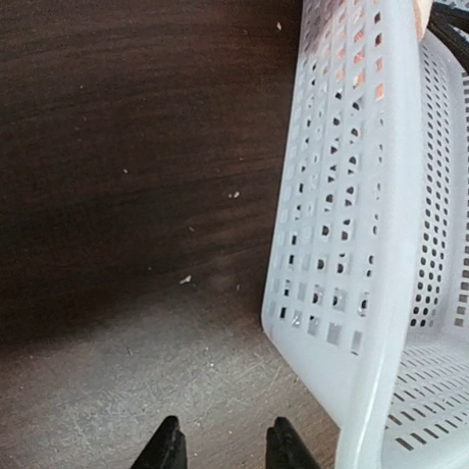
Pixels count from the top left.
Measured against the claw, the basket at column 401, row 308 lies right.
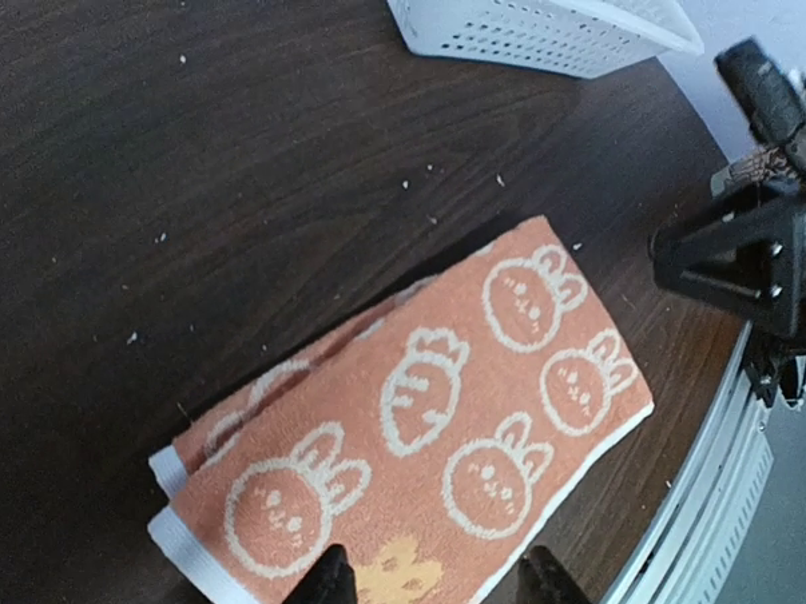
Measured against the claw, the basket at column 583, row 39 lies right.
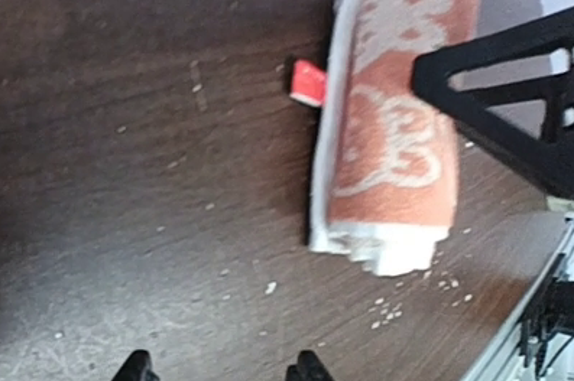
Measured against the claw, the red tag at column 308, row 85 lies right.
